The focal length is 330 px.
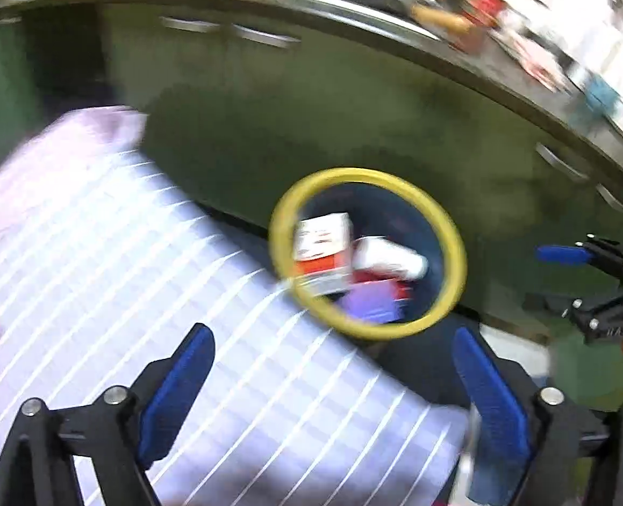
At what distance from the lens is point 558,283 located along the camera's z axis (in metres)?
0.766

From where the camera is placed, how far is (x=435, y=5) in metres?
0.661

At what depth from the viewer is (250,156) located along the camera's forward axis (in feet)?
2.694

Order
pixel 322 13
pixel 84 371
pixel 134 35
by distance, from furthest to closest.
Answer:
pixel 134 35, pixel 322 13, pixel 84 371

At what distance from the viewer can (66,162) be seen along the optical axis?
0.993ft

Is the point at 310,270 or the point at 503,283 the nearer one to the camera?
the point at 310,270

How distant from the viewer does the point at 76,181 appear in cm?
30.1

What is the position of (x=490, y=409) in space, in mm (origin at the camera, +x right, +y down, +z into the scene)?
(52, 47, 80)

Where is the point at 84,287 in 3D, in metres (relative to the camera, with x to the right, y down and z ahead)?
(-0.210, 0.034, 0.252)

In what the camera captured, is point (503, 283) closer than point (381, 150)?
No

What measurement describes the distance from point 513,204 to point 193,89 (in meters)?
0.792

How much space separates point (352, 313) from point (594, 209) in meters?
0.618

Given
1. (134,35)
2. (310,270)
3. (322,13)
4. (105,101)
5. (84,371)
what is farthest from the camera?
(105,101)

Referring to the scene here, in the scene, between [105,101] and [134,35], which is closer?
[134,35]

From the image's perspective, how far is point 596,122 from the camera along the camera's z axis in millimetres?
507

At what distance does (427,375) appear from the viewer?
957 millimetres

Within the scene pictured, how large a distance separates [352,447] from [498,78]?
1.922 feet

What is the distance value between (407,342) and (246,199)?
67.9 cm

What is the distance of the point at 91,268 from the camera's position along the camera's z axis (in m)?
0.261

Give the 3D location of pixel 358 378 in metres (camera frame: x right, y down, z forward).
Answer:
(0.037, 0.104, 0.257)

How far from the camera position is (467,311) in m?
1.062

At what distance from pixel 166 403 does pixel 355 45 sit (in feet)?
1.920

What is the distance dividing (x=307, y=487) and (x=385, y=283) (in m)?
0.267
